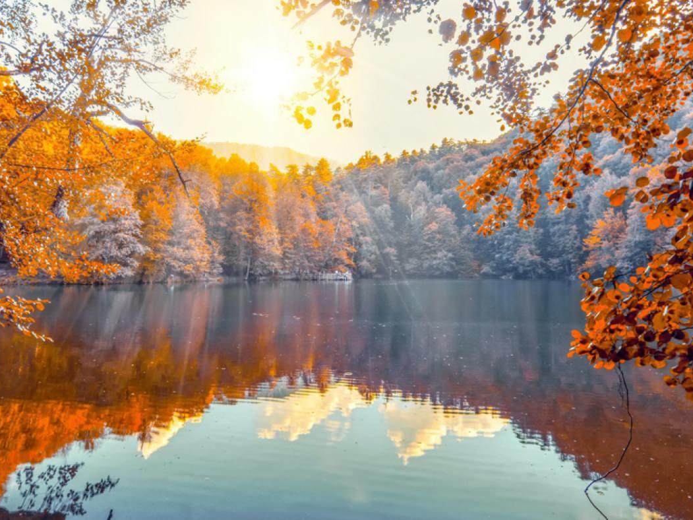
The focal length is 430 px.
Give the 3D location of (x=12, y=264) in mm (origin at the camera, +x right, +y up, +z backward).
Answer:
(-4549, -59, -5682)

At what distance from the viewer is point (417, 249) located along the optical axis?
73227 millimetres

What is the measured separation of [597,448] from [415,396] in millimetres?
3864

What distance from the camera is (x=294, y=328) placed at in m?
19.4

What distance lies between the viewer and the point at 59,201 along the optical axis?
6.42 m

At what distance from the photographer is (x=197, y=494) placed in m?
5.81

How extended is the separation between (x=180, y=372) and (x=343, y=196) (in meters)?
59.3

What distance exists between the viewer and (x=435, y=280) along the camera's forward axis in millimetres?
63227

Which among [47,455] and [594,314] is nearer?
[594,314]

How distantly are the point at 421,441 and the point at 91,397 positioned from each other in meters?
7.07

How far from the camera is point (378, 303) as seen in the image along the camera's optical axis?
30.5 m

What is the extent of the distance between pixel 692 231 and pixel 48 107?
6913 mm

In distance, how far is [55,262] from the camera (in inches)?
232

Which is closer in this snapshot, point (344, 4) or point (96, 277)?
point (344, 4)

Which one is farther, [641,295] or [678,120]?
[678,120]

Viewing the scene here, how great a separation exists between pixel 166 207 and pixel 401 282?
103 ft

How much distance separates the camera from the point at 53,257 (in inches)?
233

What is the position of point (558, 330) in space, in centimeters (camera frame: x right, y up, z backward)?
(921, -309, -1919)

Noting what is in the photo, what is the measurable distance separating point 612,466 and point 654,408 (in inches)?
147

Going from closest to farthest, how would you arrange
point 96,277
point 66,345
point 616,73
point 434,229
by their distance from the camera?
point 616,73 < point 66,345 < point 96,277 < point 434,229

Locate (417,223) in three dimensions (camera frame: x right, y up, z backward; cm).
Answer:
(1209, 624, -7430)

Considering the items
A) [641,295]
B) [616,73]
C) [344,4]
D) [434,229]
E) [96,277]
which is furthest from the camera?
[434,229]

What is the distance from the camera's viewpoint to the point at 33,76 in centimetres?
542
